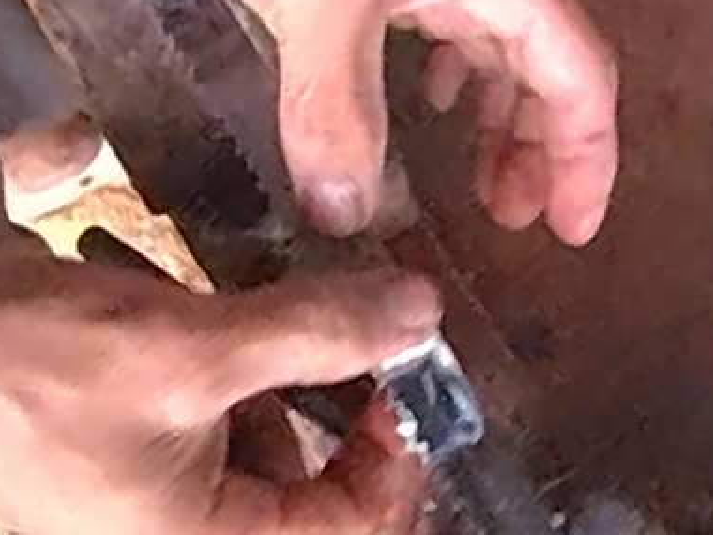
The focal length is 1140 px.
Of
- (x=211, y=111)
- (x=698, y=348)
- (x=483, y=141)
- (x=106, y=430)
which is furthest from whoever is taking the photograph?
(x=698, y=348)

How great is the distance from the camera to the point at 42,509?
0.835ft

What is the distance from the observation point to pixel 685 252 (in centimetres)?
43.8

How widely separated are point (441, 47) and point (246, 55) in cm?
7.0

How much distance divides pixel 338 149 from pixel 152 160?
0.205 ft

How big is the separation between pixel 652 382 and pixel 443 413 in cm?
17.7

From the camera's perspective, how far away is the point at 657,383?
0.430 metres

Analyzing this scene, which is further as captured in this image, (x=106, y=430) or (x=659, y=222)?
(x=659, y=222)

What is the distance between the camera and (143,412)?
24.8 centimetres

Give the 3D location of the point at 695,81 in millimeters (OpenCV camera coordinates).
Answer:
(137, -75, 453)

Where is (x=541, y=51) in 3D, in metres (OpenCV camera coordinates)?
(0.048, -0.056, 0.291)

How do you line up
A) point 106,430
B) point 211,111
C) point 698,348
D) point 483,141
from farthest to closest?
point 698,348
point 483,141
point 211,111
point 106,430

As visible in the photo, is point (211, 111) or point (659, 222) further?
point (659, 222)

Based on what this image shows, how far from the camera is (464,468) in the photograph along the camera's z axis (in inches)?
10.84

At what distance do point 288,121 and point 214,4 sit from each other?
0.059 meters

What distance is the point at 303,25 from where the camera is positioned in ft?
0.845

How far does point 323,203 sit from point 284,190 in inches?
0.69

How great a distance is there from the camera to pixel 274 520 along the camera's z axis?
26.5cm

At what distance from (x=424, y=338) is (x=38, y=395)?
0.091 m

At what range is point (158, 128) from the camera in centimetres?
31.1

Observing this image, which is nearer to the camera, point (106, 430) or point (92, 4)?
point (106, 430)

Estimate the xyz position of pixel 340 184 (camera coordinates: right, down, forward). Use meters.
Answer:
(-0.004, -0.020, 0.284)

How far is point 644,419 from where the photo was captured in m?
0.426
